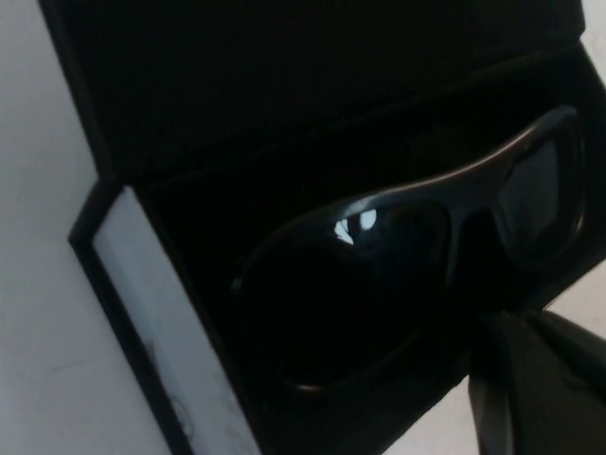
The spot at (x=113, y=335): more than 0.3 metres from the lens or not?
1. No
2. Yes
1
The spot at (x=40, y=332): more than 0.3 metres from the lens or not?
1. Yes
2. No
2
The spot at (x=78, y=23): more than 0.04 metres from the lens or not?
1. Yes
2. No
1
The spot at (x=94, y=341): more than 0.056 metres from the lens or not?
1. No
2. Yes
2
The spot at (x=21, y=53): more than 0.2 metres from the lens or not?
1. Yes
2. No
2
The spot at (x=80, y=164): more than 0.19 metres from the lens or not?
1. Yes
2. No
2
